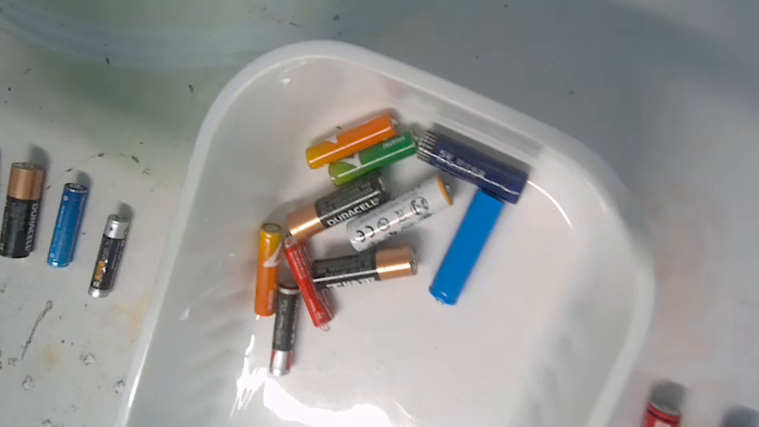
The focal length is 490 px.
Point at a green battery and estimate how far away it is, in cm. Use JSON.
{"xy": [397, 147], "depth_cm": 21.9}
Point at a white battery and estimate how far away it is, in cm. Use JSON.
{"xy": [426, 198], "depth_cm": 22.2}
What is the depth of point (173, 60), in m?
0.253
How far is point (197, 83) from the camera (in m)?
0.251
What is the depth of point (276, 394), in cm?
25.4
